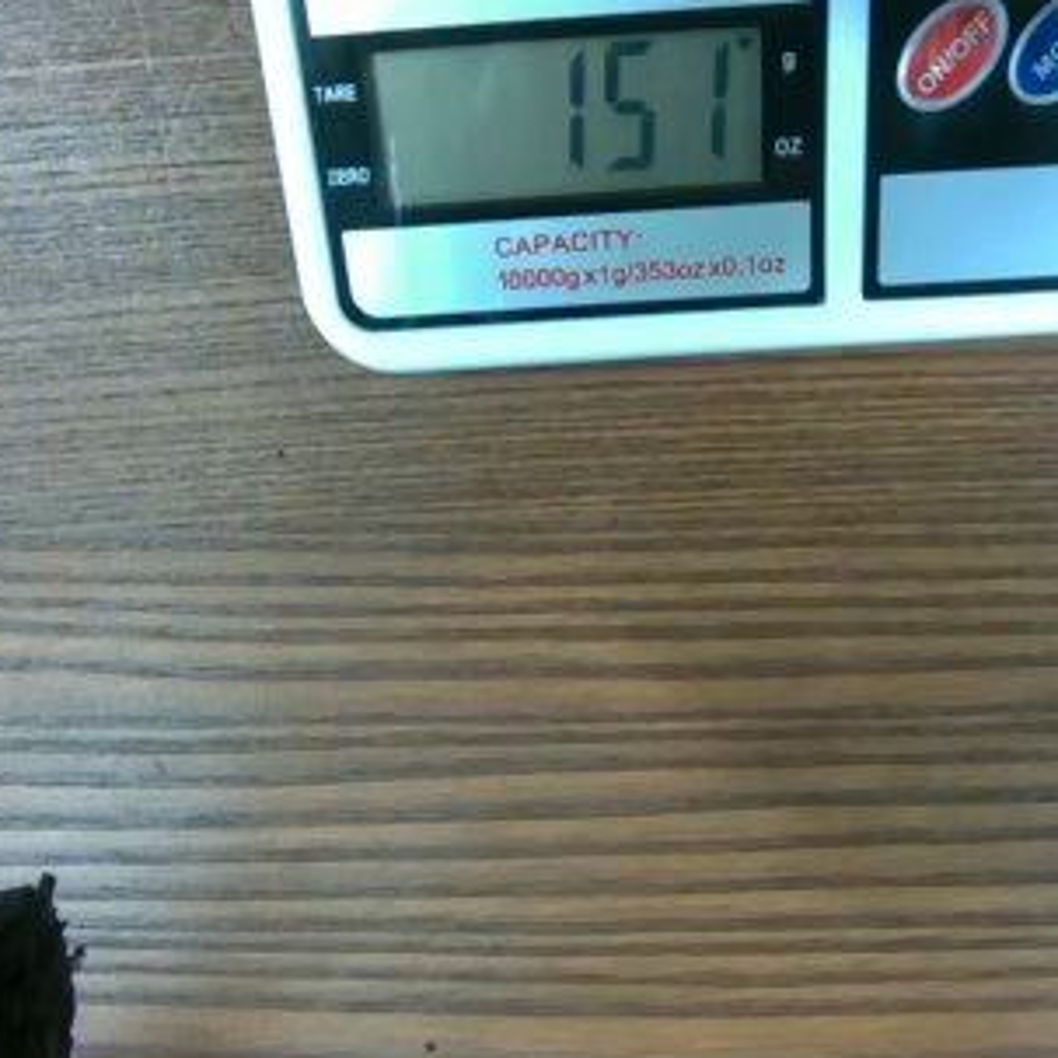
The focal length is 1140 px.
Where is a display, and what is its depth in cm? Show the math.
Position in the image: (535, 120)
Endpoints: (381, 131), (760, 104)
Span in pixels = sqrt((760 - 381)^2 + (131 - 104)^2) = 380 px
Actual span ≈ 5.0 cm
Distance = focal length * actual span / span in pixels = 1140 * 5.0 / 380 = 15.0 cm
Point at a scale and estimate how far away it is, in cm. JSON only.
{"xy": [661, 141], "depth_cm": 15.1}
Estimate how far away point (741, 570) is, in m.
0.189
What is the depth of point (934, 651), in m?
0.193
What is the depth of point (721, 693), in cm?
19.6
